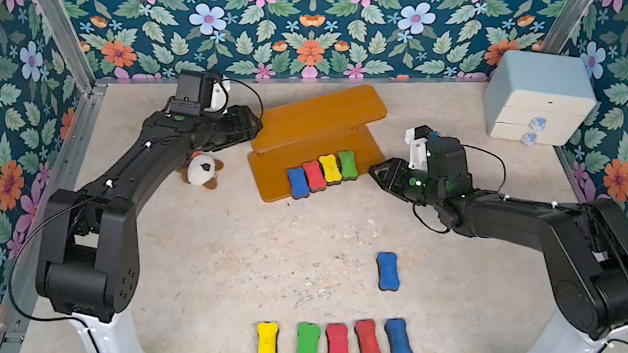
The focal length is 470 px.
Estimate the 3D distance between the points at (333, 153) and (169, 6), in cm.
51.3
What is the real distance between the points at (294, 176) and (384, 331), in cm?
34.8
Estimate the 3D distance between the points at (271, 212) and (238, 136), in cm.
23.1
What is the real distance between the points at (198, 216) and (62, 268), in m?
0.488
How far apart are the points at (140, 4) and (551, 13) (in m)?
0.969
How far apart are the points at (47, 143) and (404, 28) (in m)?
0.903
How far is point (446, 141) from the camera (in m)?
0.801
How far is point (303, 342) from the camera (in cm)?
83.3
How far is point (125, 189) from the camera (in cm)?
53.6
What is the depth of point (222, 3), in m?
1.098
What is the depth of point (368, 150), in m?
1.077
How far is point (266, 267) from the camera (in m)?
0.916
